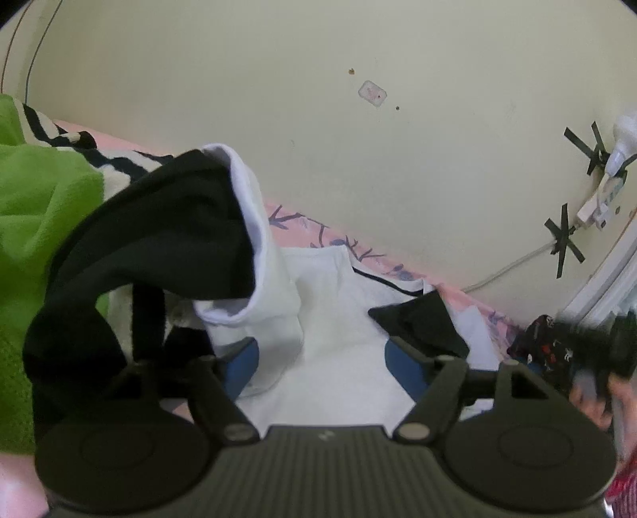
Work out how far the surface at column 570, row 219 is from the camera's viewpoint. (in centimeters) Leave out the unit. 44.9
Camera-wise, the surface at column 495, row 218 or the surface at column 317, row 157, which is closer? surface at column 317, row 157
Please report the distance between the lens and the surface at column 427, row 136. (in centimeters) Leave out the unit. 36.3
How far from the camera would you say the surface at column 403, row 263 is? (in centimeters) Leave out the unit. 48.7
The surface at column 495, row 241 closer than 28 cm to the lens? No.
